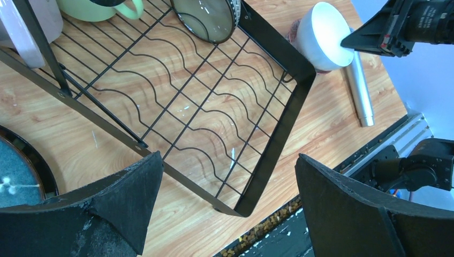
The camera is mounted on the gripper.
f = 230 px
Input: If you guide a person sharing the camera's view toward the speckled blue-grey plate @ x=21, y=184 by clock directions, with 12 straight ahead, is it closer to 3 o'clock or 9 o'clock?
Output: 9 o'clock
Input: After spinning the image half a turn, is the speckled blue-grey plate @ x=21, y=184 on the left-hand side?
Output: no
